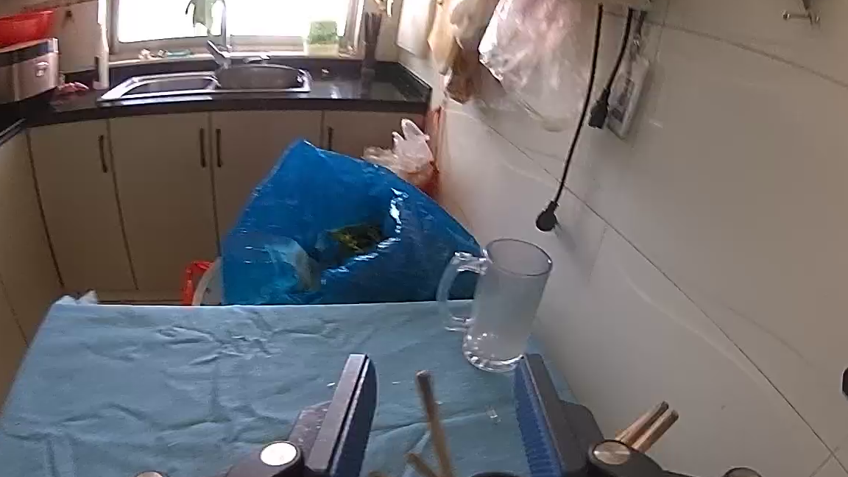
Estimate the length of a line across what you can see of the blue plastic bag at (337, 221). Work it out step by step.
True span: about 40.0 cm
Edges: (237, 222), (454, 220)
Apparent span = sqrt((454 - 237)^2 + (222 - 220)^2) = 217 px
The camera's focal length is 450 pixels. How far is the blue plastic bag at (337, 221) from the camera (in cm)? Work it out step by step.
Distance from the camera = focal length * true span / apparent span = 450 * 40.0 / 217 = 82.9 cm
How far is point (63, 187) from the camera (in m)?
1.146
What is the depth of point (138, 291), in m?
1.449
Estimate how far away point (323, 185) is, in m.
0.803
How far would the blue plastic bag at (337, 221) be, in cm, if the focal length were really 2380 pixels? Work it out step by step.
Distance from the camera = focal length * true span / apparent span = 2380 * 40.0 / 217 = 438.7 cm
